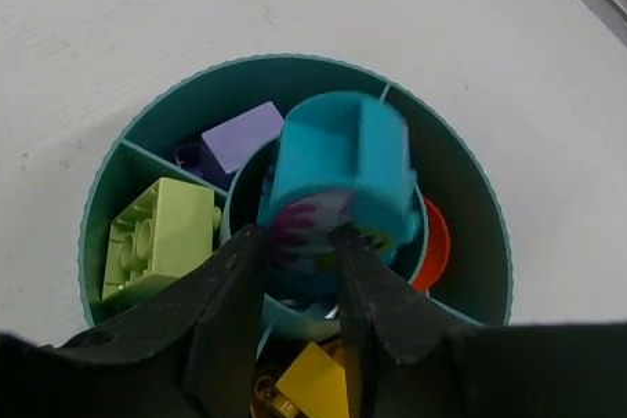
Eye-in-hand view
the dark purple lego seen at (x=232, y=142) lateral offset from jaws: 1 inch to the left
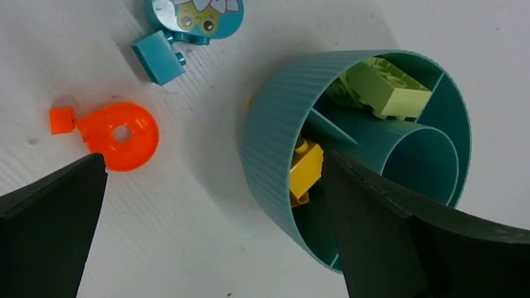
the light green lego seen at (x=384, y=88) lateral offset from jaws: 4 inches to the right
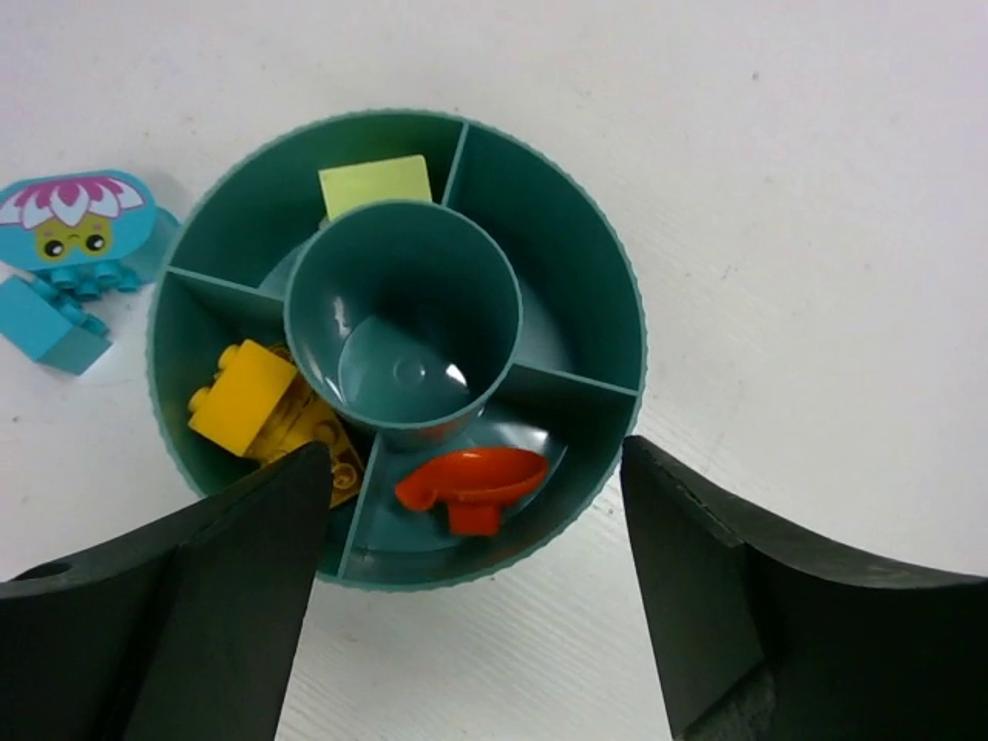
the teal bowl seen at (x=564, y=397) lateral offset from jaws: 1 inch to the right
